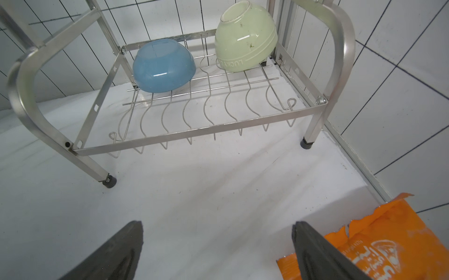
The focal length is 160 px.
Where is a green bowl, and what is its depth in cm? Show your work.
Location: (245, 35)
Endpoints: (215, 45), (274, 24)
Size in the image = sqrt((274 - 215)^2 + (45 - 24)^2) = 63 px
Real size ≈ 10.2 cm
Distance from the camera = focal length * real size / size in the image = 160 * 10.2 / 63 = 25.9 cm
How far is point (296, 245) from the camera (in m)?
0.097
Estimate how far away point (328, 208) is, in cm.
19.8
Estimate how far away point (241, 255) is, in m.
0.178
